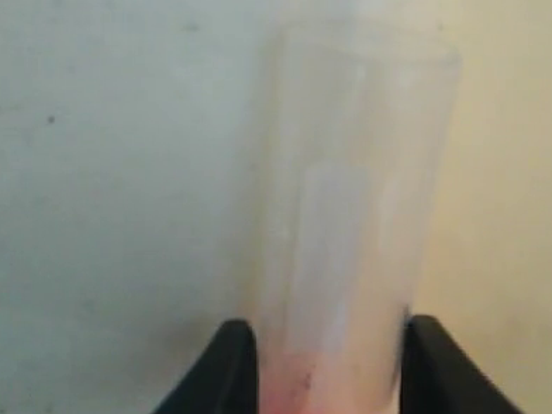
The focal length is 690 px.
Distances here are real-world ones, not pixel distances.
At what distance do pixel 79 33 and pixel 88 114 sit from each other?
0.012m

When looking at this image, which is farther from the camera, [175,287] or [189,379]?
[175,287]

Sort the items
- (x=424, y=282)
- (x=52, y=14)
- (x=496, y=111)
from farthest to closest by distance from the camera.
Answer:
(x=424, y=282), (x=496, y=111), (x=52, y=14)

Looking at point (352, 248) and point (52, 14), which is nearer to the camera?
point (52, 14)

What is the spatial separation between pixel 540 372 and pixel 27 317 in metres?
0.083

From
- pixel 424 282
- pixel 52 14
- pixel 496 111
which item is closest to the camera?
pixel 52 14

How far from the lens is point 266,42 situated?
10.4 centimetres

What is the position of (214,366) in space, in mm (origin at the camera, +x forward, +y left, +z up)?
(100, 9, -23)

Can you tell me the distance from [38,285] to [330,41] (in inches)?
2.27

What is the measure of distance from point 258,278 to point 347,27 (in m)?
0.046

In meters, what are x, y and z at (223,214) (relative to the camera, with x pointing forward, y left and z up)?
(0.115, 0.009, -0.001)

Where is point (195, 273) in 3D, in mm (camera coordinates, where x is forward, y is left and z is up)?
(119, 14, -11)

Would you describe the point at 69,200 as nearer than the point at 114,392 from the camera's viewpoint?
Yes

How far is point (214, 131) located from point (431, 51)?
3.7 centimetres

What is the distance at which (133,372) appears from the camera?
12.4 centimetres

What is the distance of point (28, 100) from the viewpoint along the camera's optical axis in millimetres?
95

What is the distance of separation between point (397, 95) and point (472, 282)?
39 millimetres

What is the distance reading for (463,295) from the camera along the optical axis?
4.98 inches

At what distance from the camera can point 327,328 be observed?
0.388 ft

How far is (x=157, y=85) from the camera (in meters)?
0.101

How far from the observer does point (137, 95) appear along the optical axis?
10.0 cm

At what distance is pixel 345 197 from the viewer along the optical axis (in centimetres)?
11.2

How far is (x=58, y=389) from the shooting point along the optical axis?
12.0cm
